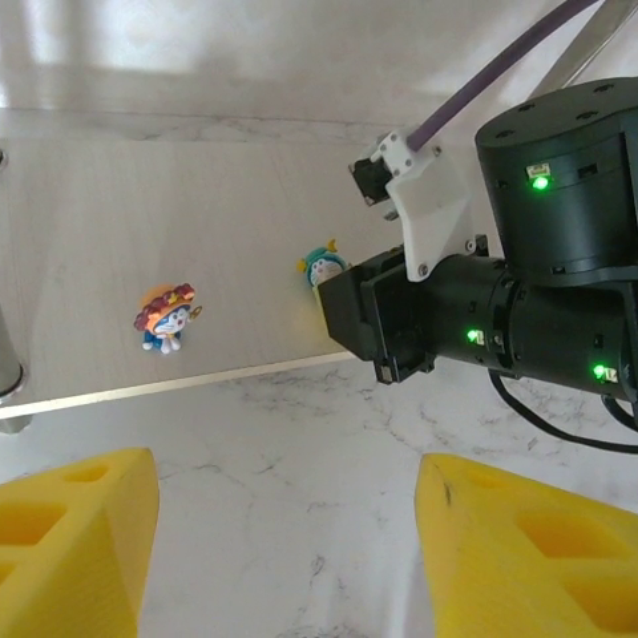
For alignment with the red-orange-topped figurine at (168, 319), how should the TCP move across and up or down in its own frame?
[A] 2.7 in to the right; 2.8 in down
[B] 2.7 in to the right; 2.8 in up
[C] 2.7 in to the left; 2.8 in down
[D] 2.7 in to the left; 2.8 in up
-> C
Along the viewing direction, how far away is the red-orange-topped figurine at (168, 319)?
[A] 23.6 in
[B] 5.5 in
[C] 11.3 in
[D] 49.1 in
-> C
